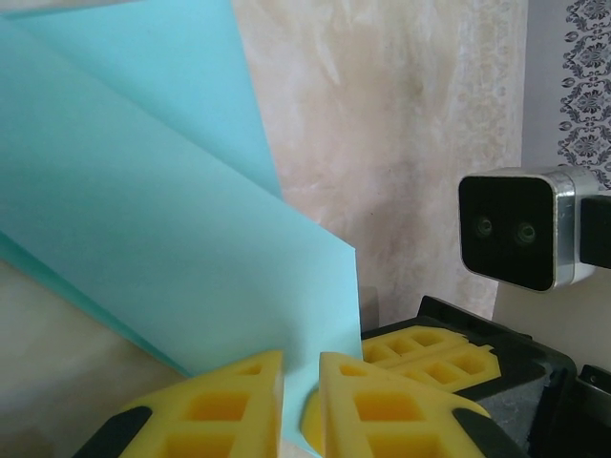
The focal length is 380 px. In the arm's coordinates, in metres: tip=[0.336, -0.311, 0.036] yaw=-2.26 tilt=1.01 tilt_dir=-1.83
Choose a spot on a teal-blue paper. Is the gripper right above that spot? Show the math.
Teal-blue paper: at (196, 262)
Spot straight below the gripper: (244, 350)
Offset right in the image ≈ -0.023 m
Offset up in the image ≈ 0.029 m
Image right, in the arm's axes = (cos(yaw), sin(yaw)) = (cos(-2.26), sin(-2.26)) = (-0.636, -0.772)
Image up, in the arm's axes = (-sin(yaw), cos(yaw)) = (0.772, -0.636)
Move = offset right × image right + offset up × image up = -0.023 × (-0.636, -0.772) + 0.029 × (0.772, -0.636) = (0.037, -0.001) m
Target = tip + move = (0.336, -0.311) + (0.037, -0.001) = (0.373, -0.312) m
Length of the move = √(0.037² + (-0.001)²) = 0.037 m
Lined up (within 0.02 m)? 0.037 ≥ 0.02, so no
